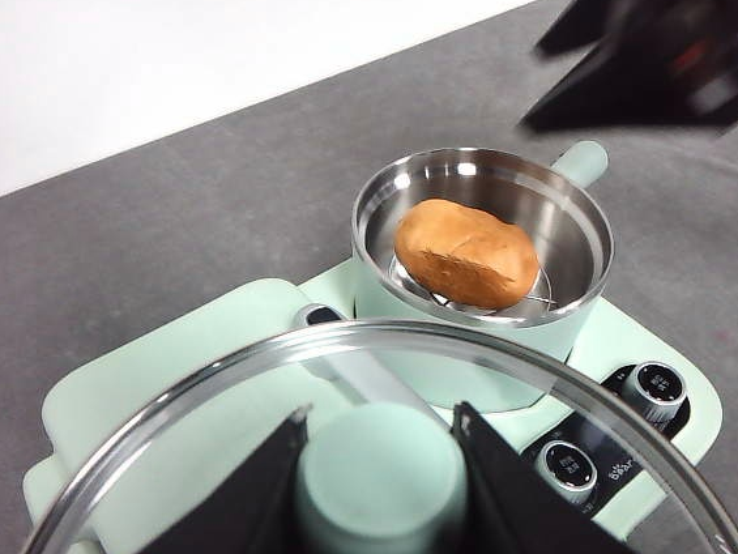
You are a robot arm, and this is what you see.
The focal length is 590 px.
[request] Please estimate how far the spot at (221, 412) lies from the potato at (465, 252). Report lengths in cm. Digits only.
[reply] 16.6
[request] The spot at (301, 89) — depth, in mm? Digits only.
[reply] 729
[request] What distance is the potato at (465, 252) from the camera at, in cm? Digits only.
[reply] 34.9
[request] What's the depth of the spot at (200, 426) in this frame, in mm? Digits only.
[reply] 322
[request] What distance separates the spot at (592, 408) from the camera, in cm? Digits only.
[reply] 15.4
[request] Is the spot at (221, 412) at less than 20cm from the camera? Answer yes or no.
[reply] no
